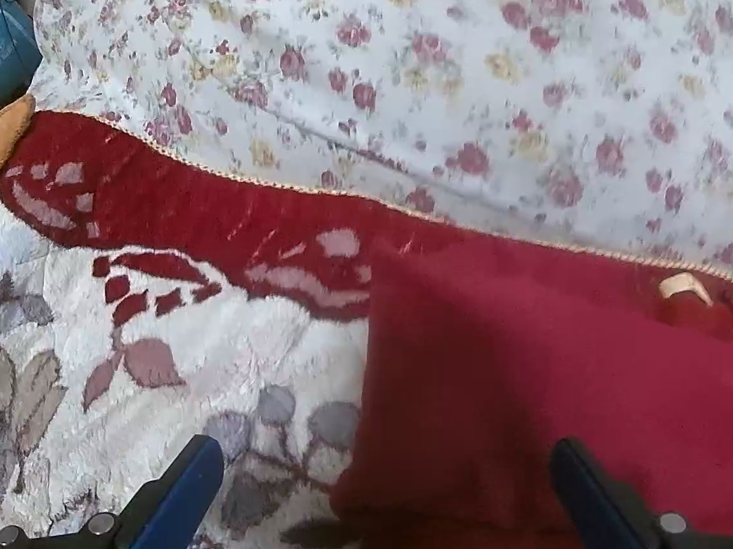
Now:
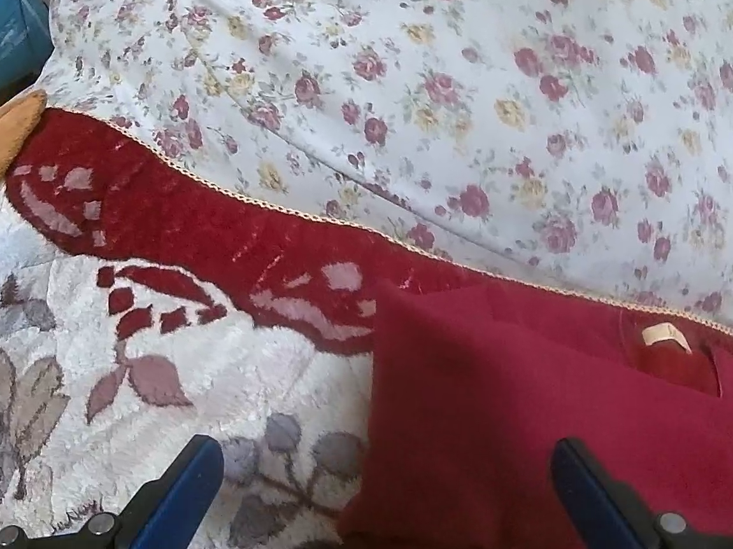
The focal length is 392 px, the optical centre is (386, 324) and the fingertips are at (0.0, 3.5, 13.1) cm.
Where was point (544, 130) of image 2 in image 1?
[538, 82]
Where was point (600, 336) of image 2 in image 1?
[615, 291]
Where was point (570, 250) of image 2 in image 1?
[577, 204]
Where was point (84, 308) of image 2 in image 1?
[81, 299]
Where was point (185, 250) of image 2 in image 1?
[179, 232]
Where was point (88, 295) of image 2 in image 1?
[84, 286]
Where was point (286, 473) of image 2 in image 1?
[280, 448]
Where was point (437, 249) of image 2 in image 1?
[439, 212]
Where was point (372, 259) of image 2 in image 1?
[369, 225]
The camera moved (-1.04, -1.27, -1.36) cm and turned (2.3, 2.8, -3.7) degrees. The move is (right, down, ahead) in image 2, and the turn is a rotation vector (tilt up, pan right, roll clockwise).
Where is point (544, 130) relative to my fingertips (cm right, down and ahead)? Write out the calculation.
Same point in image 1: (538, 82)
Lens distortion: too large to triangulate
Depth by eye ≈ 26.6 cm
Right of the camera ≈ 12.5 cm
Down from the camera ≈ -15.4 cm
From the fingertips = (right, down, depth) - fingertips = (12.5, -15.4, 26.6) - (0.0, 3.5, 13.1) = (12.5, -18.9, 13.5) cm
Between the fingers? no
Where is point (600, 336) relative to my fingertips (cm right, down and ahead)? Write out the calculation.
Same point in image 1: (615, 291)
Lens distortion: too large to triangulate
Depth by eye ≈ 24.9 cm
Right of the camera ≈ 15.2 cm
Down from the camera ≈ 0.8 cm
From the fingertips = (right, down, depth) - fingertips = (15.2, 0.8, 24.9) - (0.0, 3.5, 13.1) = (15.2, -2.7, 11.8) cm
Between the fingers? no
